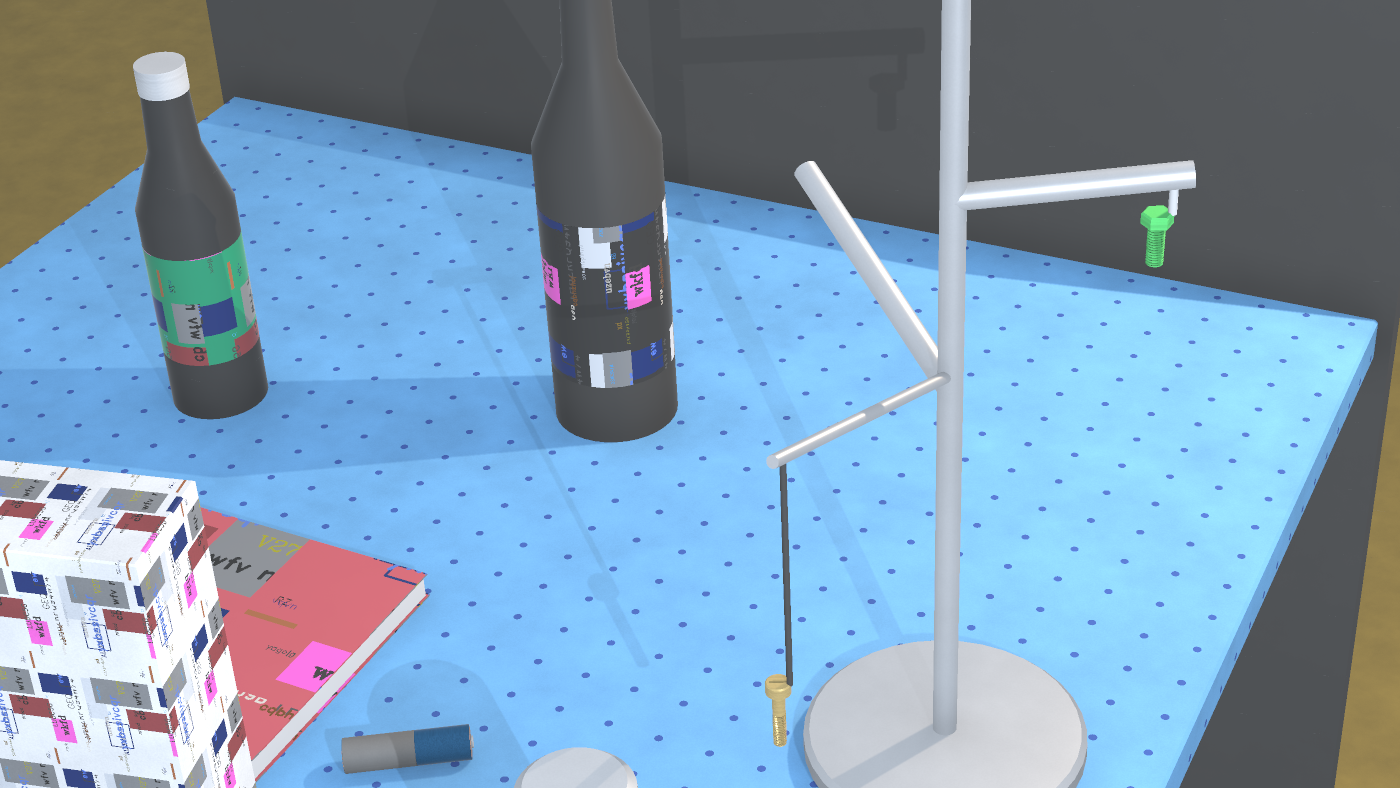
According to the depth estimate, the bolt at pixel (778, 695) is 1.02 metres from the camera.
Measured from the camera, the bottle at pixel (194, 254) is 1.43 metres away.
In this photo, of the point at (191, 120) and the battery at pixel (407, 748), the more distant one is the point at (191, 120).
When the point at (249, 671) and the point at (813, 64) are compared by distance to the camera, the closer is the point at (249, 671).
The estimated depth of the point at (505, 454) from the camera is 1.45 metres.
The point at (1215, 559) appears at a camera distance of 1.33 metres.
